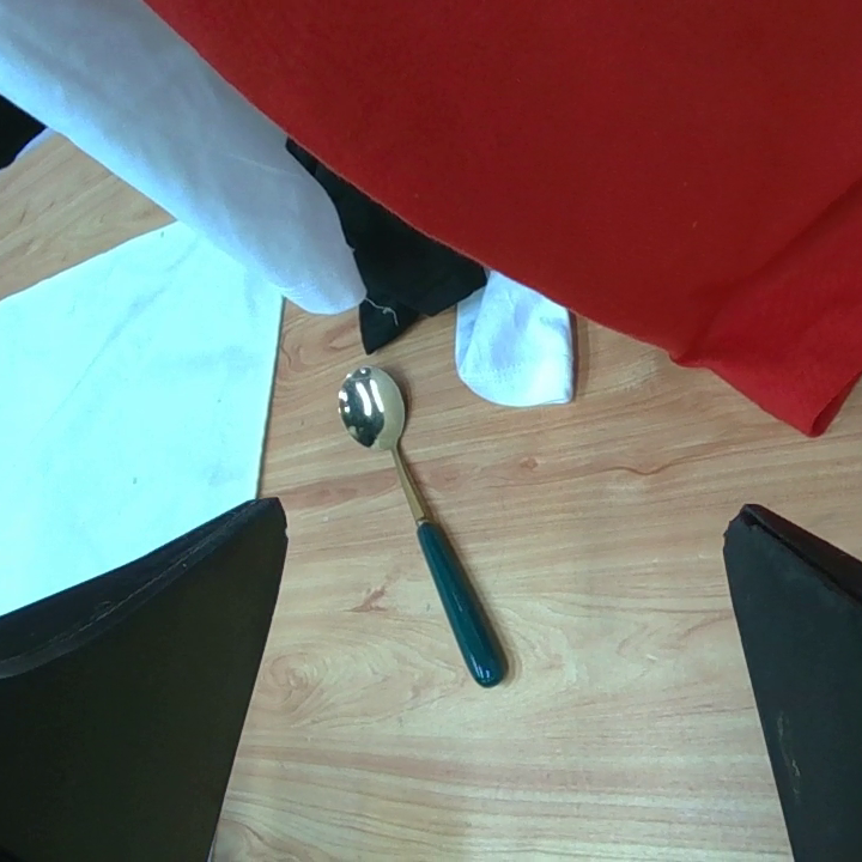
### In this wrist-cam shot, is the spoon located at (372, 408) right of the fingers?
no

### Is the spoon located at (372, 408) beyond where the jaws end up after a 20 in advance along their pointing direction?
no

